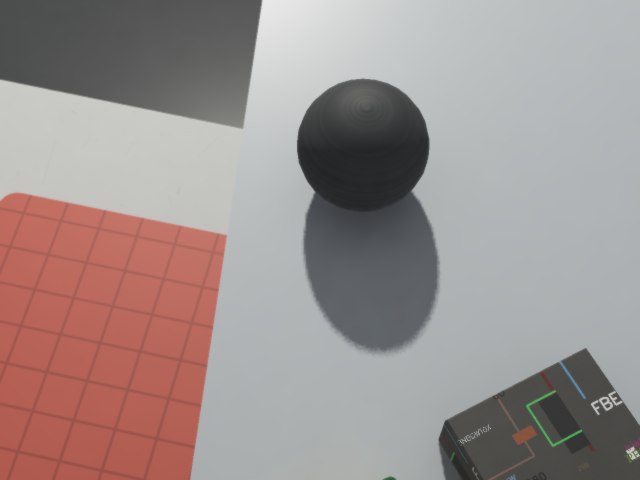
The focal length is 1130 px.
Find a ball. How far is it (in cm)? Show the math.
Position in the image: (363, 145)
Opposite edges: (363, 79), (363, 211)
Size in the image = 211 - 79 = 132 px
Physical size: about 6.5 cm
Depth = focal length * physical size / size in the image = 1130 * 6.5 / 132 = 55.6 cm
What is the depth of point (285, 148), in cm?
60.6
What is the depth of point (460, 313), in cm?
56.1
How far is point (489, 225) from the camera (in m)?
0.586
